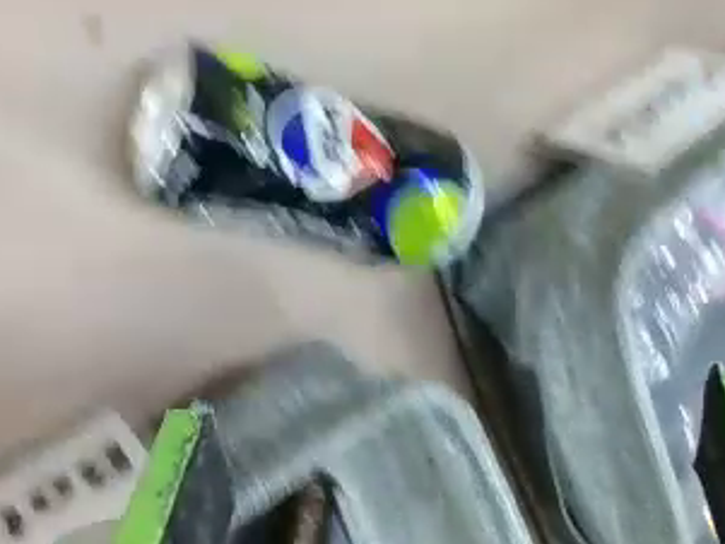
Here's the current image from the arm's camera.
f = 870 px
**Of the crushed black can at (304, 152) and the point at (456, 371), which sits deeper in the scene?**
the point at (456, 371)

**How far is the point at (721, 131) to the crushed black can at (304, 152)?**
about 18.6 cm

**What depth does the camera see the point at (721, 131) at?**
about 36.0 cm

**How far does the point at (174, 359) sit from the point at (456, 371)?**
about 13.4 cm

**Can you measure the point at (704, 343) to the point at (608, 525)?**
about 15.1 cm

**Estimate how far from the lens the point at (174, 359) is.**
about 34.2 cm

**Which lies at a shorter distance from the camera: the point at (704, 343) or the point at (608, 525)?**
the point at (608, 525)

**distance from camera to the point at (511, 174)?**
about 41.3 cm

